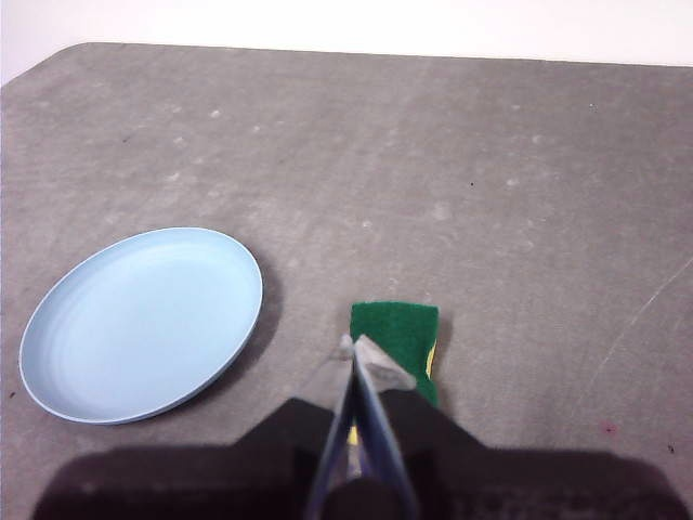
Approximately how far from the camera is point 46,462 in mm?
353

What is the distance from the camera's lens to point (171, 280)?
45.7cm

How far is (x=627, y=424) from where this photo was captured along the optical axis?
32.8cm

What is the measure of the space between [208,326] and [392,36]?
523 millimetres

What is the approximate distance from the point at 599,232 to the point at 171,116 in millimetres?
562

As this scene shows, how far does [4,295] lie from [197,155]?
0.26 m

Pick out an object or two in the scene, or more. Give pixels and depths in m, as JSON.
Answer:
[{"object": "cloth", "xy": [397, 337], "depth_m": 0.354}]

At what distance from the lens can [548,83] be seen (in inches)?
25.03

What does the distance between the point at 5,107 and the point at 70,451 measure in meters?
0.64

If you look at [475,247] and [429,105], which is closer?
[475,247]

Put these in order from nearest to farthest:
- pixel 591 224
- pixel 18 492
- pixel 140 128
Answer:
pixel 18 492 < pixel 591 224 < pixel 140 128

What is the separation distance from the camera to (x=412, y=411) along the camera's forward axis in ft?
0.30

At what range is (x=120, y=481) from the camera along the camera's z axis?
0.172 feet

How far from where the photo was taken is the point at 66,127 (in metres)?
0.69

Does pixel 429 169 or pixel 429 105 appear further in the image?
pixel 429 105

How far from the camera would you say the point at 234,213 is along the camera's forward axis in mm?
524

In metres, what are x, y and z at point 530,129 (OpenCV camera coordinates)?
(0.204, -0.150, 0.570)

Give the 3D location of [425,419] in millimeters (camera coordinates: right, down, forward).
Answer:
(13, 29, 88)
